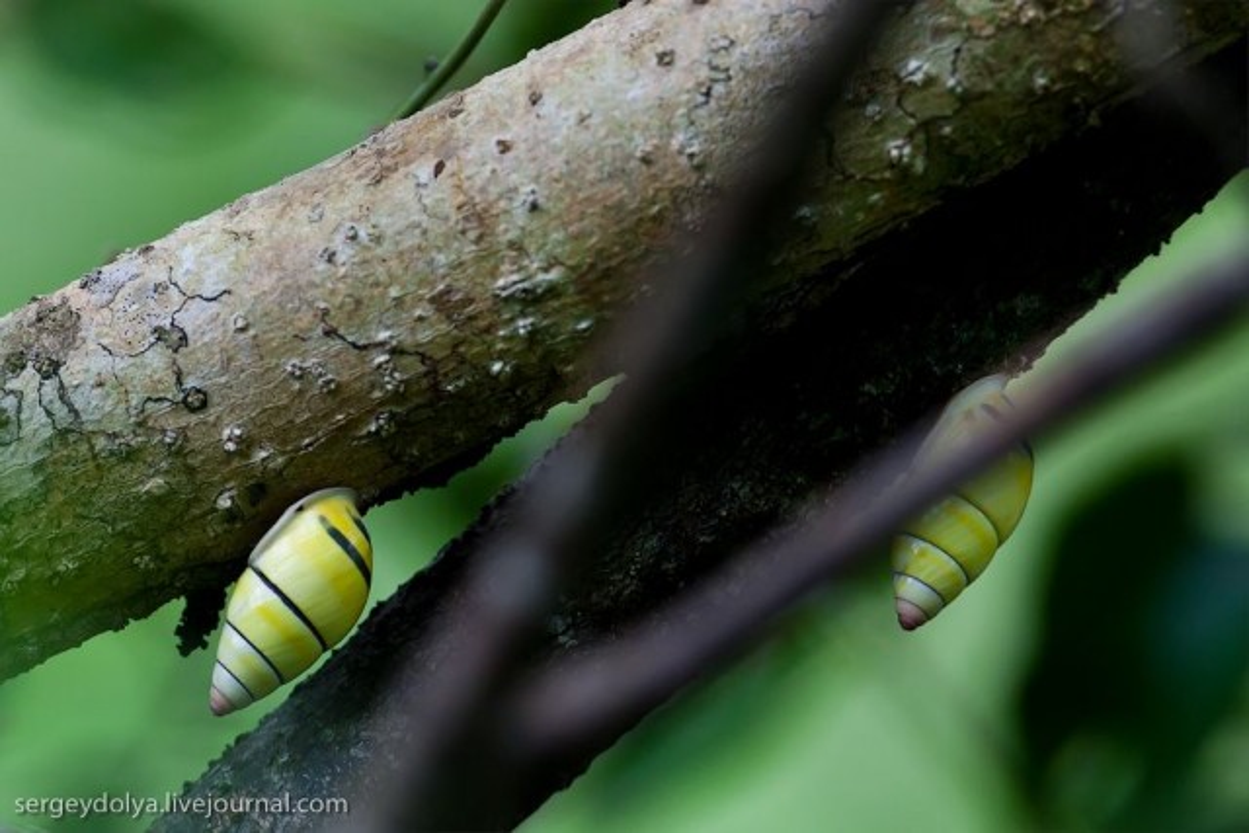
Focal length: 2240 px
**Question:** Can you tell how far the yellow striped snail shell at pixel column 963, row 512 is from the camera? Give it in centimetres.
**Answer:** About 39.9 cm.

**Question:** For my lab report, what is the width of the yellow striped snail shell at pixel column 963, row 512? Give it in centimetres.
**Answer:** Roughly 2.1 cm.

**Question:** How long is the yellow striped snail shell at pixel column 963, row 512, measured along its longest visible side? Give it in centimetres.
**Answer:** I'd guess 4.8 cm.

